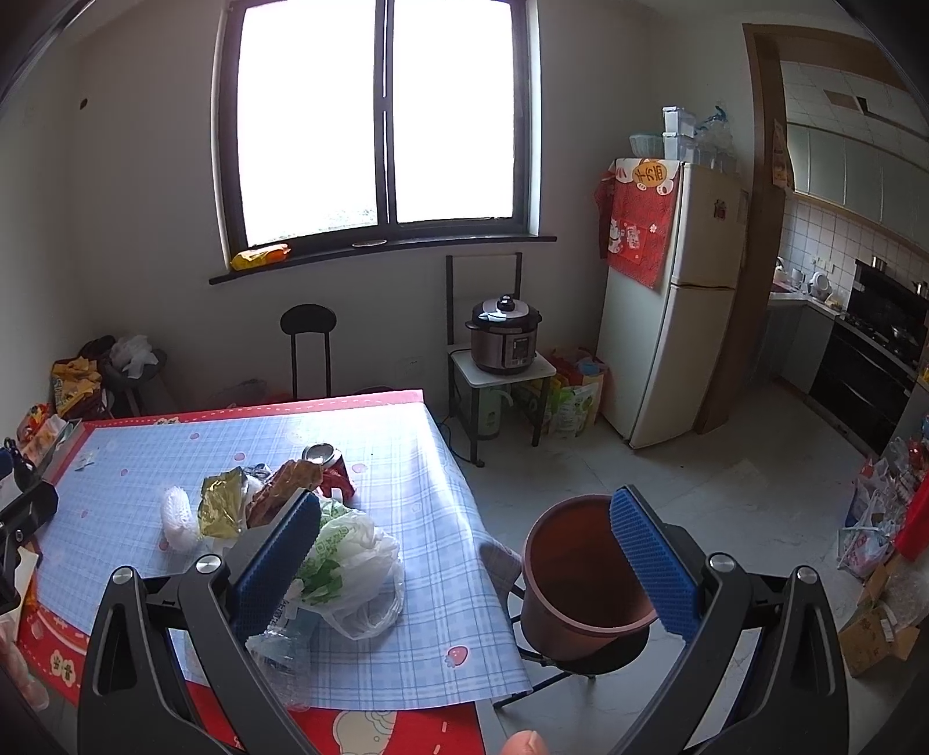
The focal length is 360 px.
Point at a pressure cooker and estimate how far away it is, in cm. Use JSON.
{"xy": [504, 323], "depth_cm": 131.4}
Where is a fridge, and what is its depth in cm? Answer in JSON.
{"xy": [659, 344], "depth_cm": 134.5}
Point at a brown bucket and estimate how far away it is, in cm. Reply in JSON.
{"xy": [585, 596], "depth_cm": 59.1}
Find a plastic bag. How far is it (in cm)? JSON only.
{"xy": [349, 575], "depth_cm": 36.7}
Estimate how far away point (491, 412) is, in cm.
168.5
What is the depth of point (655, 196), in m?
1.16
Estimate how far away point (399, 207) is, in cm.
145.7
